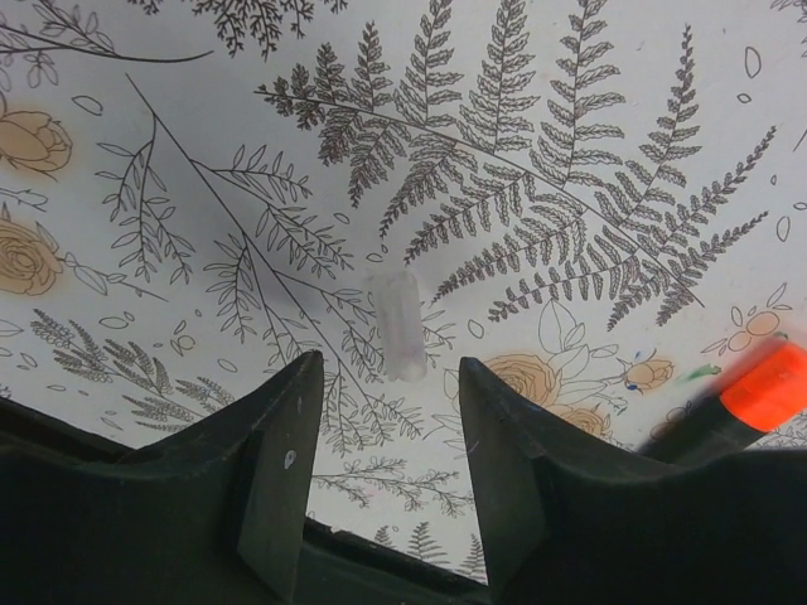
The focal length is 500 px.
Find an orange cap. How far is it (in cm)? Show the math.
Position in the image: (769, 396)
Opposite edges: (756, 367), (793, 415)
Size in the image = sqrt((793 - 756)**2 + (415 - 367)**2) = 61 px
Physical size ~ 2.4 cm
Distance from the camera = focal length * physical size / size in the image = 500 * 2.4 / 61 = 19.7 cm
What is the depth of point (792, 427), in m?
0.221
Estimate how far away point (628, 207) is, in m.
0.152
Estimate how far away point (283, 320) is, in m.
0.168
